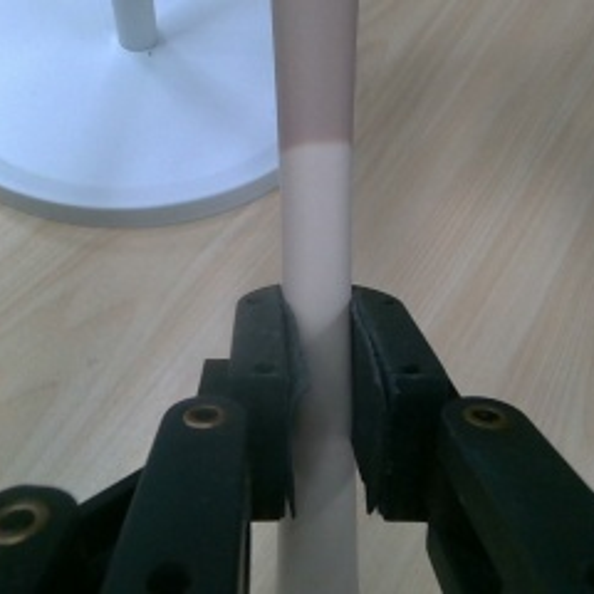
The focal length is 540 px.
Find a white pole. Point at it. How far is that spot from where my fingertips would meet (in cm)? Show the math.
Where the fingertips would meet: at (310, 332), depth ≈ 11.4 cm
White pole: at (313, 303), depth ≈ 8.7 cm
Forward = object depth - fingertip depth = 8.7 - 11.4 = -2.7 cm
Right of the fingertips ≈ -0.2 cm
Down from the fingertips ≈ -0.7 cm
Straight-line distance = √(forward² + right² + down²) = √((-2.7)² + (-0.2)² + (-0.7)²) = 2.8 cm
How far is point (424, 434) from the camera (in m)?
0.07
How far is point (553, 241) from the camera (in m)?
0.23
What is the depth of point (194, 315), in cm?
20.5
